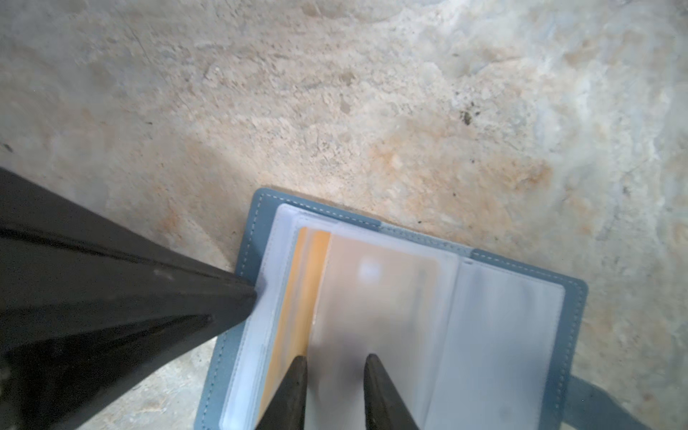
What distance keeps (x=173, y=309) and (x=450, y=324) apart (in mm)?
108

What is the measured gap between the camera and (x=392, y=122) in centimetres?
11.6

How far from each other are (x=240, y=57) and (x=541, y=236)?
166 mm

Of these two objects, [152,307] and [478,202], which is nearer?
[152,307]

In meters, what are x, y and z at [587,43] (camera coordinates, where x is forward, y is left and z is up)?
(0.123, -0.129, 0.089)

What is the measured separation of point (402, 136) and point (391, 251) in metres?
0.052

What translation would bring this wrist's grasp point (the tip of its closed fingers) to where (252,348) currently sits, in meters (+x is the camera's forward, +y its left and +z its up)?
(0.009, 0.033, 0.004)

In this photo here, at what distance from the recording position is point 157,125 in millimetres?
110

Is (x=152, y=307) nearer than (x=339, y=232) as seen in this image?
Yes

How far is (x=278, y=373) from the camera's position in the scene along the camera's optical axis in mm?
103

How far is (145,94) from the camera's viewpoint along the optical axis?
0.361 ft

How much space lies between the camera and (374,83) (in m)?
0.116

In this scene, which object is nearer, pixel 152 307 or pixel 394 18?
pixel 152 307

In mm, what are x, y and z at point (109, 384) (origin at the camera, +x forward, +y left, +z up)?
(72, 66, -42)

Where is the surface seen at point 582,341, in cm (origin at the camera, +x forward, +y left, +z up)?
(11.9, -12.4, -5.0)

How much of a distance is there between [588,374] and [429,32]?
176 mm

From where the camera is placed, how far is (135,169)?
10.9 cm

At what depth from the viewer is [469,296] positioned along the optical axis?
0.110 meters

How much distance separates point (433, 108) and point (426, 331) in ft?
0.324

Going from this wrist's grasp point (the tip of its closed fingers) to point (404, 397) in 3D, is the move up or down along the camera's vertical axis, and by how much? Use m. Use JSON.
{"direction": "down", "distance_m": 0.018}

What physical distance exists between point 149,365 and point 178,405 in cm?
4.4

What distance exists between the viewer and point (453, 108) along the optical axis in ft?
0.387

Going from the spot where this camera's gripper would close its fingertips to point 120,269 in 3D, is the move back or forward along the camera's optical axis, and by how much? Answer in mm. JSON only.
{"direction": "back", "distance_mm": 34}

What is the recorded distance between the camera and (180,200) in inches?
4.32

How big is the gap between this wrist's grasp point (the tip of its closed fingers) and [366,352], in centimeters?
2.0
